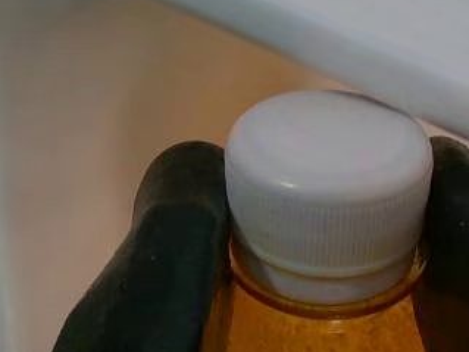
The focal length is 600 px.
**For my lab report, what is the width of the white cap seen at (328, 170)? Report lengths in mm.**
25 mm

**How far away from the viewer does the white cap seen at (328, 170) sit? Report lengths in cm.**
7.2 cm

